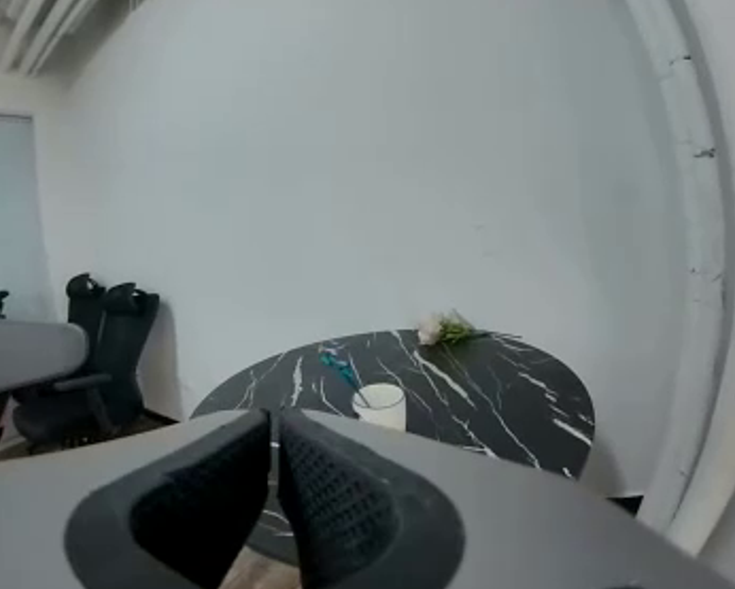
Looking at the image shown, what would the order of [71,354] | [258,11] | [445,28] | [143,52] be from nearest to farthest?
[71,354], [445,28], [258,11], [143,52]

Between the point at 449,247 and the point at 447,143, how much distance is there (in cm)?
32.4

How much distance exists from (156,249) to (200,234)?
379 millimetres

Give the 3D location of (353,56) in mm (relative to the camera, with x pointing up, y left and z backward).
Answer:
(818, 6, -953)

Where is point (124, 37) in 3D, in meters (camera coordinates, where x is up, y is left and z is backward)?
(1.582, 1.399, -1.206)

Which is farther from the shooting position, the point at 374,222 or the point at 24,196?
the point at 24,196

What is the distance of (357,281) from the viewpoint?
1.158 metres

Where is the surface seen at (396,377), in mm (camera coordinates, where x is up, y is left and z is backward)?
(-195, -70, -781)

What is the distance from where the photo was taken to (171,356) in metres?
1.617

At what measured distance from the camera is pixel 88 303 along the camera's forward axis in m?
1.676

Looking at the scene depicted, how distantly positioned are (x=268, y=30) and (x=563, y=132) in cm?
113.8

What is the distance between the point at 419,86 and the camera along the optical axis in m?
0.931

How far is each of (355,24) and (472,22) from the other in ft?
1.310

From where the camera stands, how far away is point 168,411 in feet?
5.800

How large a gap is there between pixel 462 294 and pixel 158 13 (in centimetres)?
206.3

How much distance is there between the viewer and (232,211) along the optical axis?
4.110 feet

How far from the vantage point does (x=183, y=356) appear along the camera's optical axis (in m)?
1.577

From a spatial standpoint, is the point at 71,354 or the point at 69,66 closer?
the point at 71,354

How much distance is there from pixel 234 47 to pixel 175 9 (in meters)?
0.582

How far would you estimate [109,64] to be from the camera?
1290 millimetres

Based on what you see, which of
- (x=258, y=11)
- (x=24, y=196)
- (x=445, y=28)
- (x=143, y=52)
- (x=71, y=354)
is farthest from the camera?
(x=24, y=196)

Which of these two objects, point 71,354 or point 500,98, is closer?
point 71,354

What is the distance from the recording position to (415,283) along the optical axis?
1099 mm
